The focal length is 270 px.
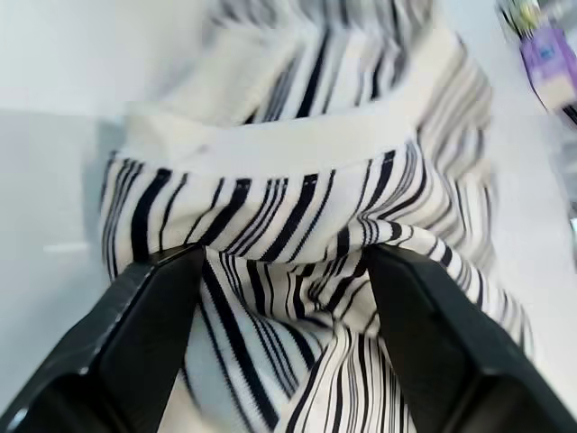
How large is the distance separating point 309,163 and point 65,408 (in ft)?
0.28

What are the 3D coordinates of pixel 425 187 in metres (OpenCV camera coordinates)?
(0.056, -0.018, 0.110)

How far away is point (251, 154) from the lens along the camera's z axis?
91 mm

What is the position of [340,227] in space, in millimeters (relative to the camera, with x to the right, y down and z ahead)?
(18, -1, 94)

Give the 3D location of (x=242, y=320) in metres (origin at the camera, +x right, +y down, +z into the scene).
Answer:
(-0.015, 0.029, 0.091)

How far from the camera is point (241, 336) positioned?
8.8 centimetres

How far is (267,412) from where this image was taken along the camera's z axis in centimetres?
8.1

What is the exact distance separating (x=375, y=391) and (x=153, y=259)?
0.332 ft

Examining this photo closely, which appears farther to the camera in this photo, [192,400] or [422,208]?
[422,208]

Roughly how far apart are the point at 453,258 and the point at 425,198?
0.094 feet

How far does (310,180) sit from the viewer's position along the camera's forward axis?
91 mm

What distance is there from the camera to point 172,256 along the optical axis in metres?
0.08

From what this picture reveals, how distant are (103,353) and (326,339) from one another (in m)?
0.07

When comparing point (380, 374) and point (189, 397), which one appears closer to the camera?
point (189, 397)

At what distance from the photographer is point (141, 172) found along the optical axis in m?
0.08

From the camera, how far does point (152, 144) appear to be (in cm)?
8.5

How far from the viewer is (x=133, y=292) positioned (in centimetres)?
6.3

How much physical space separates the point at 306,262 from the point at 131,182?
0.06m

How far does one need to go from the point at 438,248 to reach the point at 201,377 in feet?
0.32

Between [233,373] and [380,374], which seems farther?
[380,374]

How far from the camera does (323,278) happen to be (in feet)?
0.33
